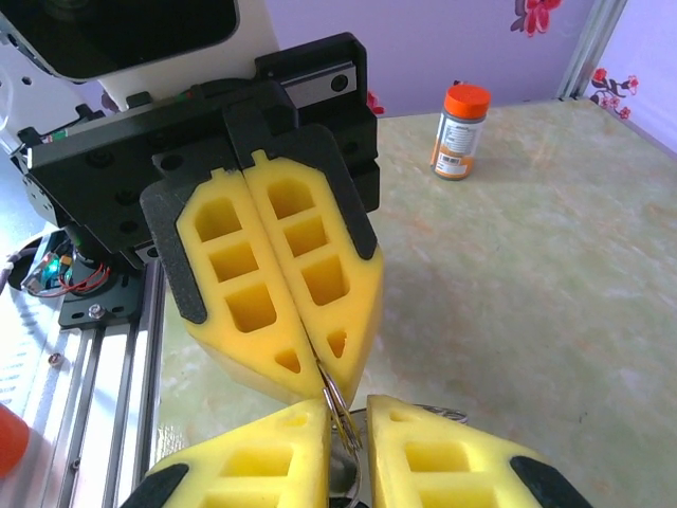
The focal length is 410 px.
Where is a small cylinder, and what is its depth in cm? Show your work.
Pixel: (467, 101)
Edge pixels: (447, 179), (471, 85)
Apparent size = sqrt((471 - 447)^2 + (179 - 85)^2) = 97 px
Real size ≈ 11.7 cm
Distance from the camera = focal length * real size / apparent size = 410 * 11.7 / 97 = 49.5 cm
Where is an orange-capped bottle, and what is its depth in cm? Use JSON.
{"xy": [17, 438], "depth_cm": 29.2}
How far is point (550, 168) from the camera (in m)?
0.57
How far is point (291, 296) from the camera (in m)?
0.10
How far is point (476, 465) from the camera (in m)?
0.07
